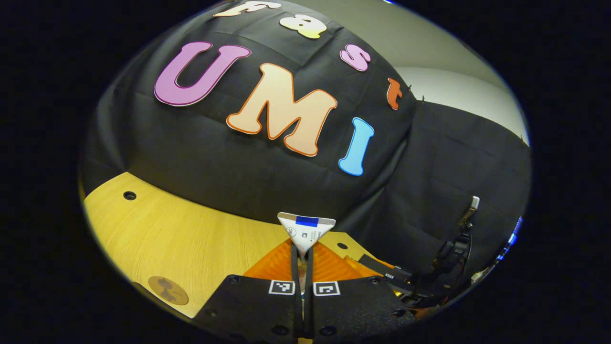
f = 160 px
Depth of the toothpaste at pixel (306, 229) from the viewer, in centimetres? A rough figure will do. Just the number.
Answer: 12
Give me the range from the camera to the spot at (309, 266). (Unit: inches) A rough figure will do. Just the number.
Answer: 3
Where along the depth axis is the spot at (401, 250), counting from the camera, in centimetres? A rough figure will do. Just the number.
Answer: 59
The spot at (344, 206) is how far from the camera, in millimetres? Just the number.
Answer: 681
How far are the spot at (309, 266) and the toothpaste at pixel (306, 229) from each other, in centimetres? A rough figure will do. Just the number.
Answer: 4
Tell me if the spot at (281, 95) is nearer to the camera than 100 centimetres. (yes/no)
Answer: yes
